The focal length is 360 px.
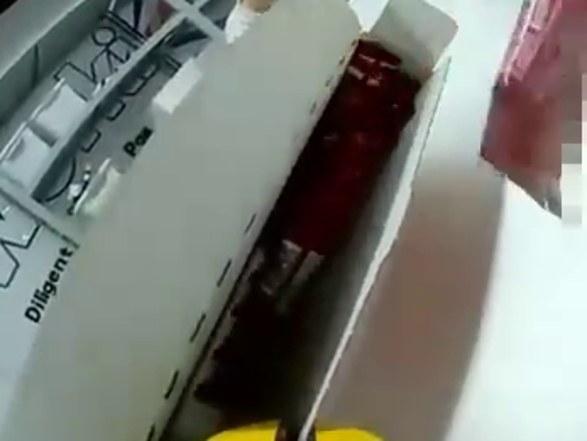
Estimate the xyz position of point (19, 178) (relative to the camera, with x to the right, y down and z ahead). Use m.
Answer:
(-1.358, -0.251, 1.385)

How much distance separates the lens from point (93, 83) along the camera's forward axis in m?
2.151

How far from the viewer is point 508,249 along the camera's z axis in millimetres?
153

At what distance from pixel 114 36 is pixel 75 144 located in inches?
36.64

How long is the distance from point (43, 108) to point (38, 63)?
485 mm

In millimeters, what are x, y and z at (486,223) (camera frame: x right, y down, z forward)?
(103, 0, 172)

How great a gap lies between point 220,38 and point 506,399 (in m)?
2.408

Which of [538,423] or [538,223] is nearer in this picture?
[538,423]

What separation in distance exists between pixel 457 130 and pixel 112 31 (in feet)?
9.430

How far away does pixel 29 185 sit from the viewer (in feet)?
4.553

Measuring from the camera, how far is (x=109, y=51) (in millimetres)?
2216

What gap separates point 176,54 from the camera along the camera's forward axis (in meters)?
2.521

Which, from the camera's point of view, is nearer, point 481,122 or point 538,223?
point 538,223

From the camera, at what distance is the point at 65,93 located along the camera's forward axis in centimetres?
156.0

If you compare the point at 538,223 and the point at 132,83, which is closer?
the point at 538,223

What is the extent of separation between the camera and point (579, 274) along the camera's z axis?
0.383 feet

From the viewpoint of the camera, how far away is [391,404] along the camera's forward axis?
0.149 metres

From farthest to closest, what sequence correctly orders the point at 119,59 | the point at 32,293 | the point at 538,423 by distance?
the point at 119,59 > the point at 32,293 > the point at 538,423

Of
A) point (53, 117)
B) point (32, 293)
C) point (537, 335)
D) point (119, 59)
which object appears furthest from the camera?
point (119, 59)

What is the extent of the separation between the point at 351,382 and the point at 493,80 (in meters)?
0.244

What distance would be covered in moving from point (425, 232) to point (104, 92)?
1.967m

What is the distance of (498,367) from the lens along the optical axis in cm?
12.3

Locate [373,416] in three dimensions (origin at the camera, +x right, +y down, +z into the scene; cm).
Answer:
(3.8, 9.5, 15.2)
